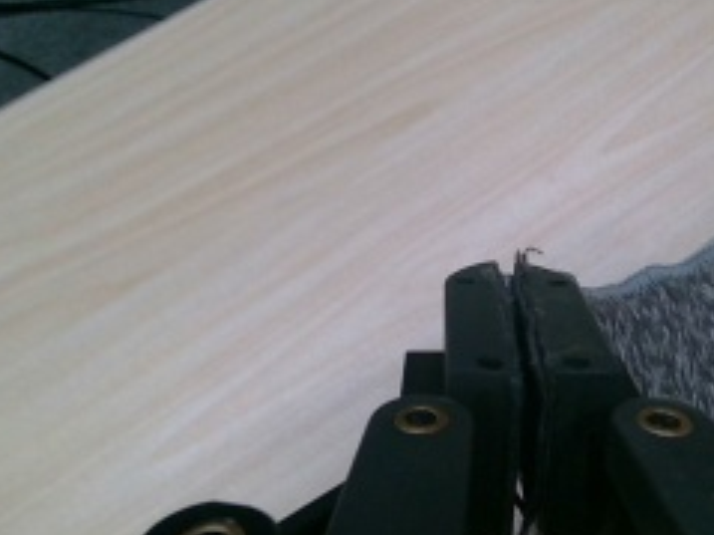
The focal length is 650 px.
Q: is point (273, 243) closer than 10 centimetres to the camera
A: No.
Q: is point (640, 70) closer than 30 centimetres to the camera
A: Yes.
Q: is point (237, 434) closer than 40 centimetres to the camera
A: Yes.
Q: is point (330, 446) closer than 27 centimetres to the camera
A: Yes.
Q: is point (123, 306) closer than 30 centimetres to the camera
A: Yes.
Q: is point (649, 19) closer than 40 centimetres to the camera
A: Yes.
